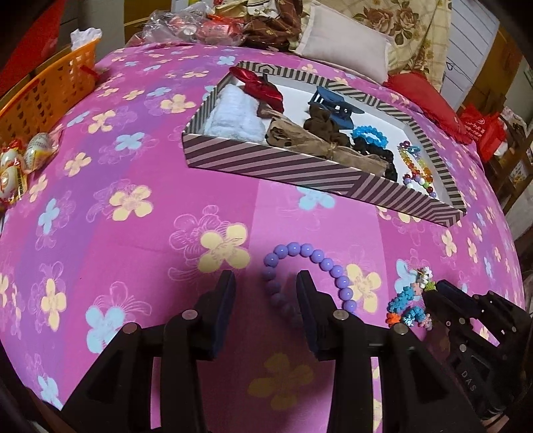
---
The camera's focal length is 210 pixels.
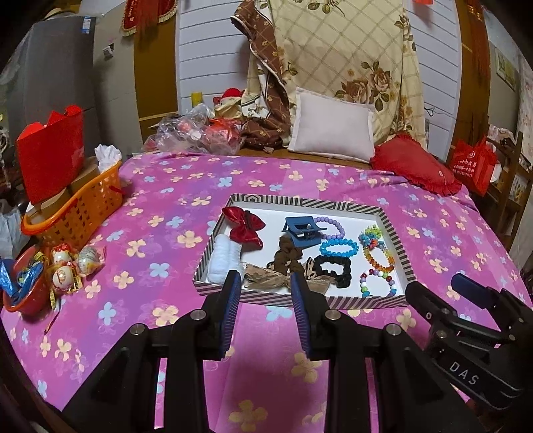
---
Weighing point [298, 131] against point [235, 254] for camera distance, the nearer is point [235, 254].
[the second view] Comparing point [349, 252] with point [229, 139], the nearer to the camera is point [349, 252].
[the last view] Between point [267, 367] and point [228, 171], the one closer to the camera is point [267, 367].
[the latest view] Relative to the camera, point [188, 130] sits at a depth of 84 centimeters.
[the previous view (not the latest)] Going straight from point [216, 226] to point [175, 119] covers 16 centimeters.
